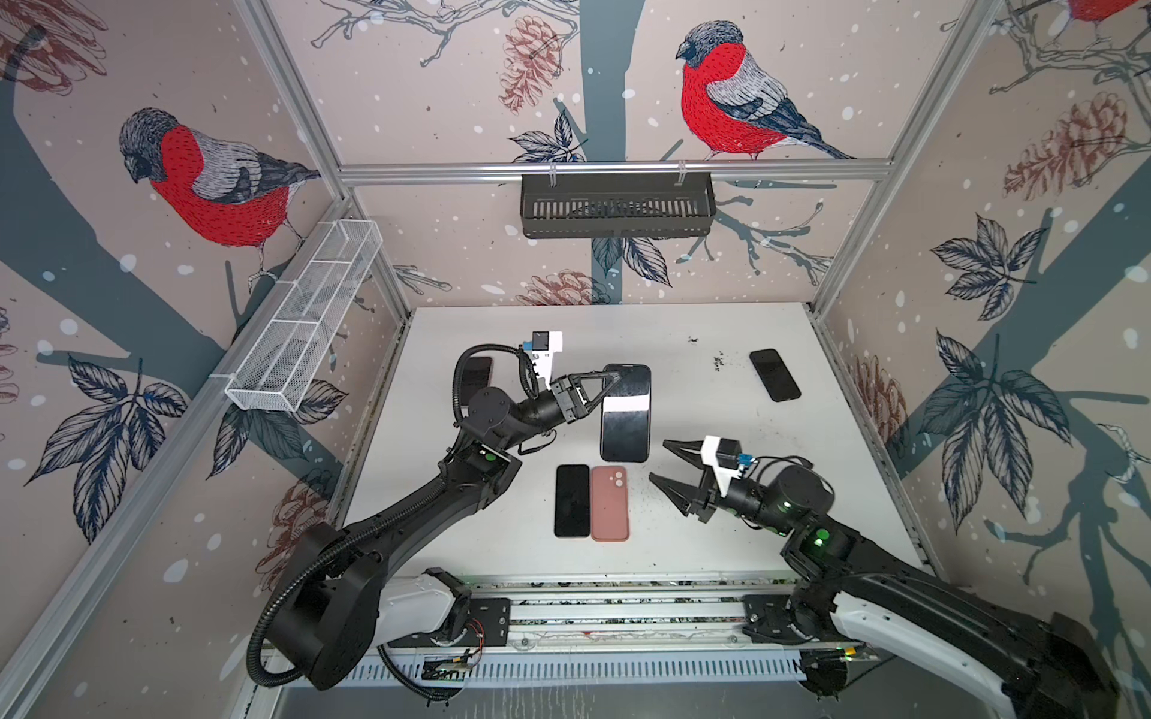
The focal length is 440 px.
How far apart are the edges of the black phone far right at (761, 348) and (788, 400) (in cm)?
15.1
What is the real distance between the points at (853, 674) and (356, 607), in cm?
75.7
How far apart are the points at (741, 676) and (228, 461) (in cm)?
88.7
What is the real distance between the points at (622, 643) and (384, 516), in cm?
48.4
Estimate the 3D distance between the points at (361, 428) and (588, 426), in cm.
69.0
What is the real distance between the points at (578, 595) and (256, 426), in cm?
63.4
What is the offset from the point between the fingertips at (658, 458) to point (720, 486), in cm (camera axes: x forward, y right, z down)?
-7.2, 7.6, 2.1
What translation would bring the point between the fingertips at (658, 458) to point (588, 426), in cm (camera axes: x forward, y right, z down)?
-2.0, -10.9, -5.3
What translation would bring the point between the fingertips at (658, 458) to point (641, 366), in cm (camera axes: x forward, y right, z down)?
-0.6, -2.8, -14.3
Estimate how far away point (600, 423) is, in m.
0.662
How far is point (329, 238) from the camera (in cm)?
89.6
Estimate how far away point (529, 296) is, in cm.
127.0
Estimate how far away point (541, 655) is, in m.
0.716
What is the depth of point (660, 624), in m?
0.756
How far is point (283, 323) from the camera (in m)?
0.759
